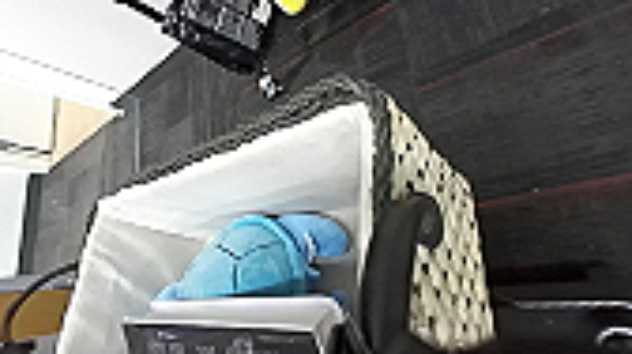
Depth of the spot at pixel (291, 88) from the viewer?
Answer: 45.1 inches.
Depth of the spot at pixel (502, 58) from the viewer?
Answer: 29.5 inches.
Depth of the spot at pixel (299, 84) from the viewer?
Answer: 44.3 inches.
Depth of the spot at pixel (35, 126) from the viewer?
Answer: 101.9 inches.
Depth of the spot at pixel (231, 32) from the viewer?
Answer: 33.6 inches.
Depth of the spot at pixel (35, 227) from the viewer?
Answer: 103.6 inches.
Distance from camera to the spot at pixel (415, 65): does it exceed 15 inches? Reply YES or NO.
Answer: YES.
